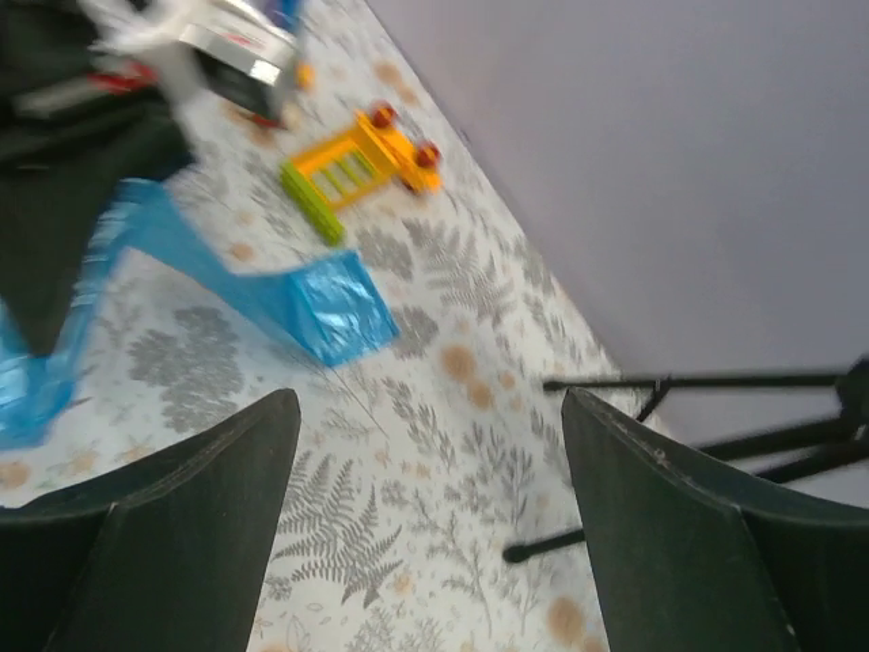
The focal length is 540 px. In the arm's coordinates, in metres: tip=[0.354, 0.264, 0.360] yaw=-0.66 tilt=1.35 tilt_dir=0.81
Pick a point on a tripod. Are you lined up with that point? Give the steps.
Tripod: pixel (837, 442)
Spot straight below the gripper: (273, 527)
Error right in the image ≈ 0.265 m
Error up in the image ≈ 0.026 m
Image right, in the arm's axes = (cos(yaw), sin(yaw)) = (cos(-0.66), sin(-0.66)) = (0.790, -0.613)
Image up, in the arm's axes = (-sin(yaw), cos(yaw)) = (0.613, 0.790)
Move = error right · image right + error up · image up = 0.265 · (0.790, -0.613) + 0.026 · (0.613, 0.790) = (0.225, -0.142) m
New position = tip + move = (0.354, 0.264) + (0.225, -0.142) = (0.579, 0.122) m
Length of the move = √(0.225² + (-0.142)²) = 0.266 m
Lined up (within 0.02 m)? 0.266 ≥ 0.02, so no
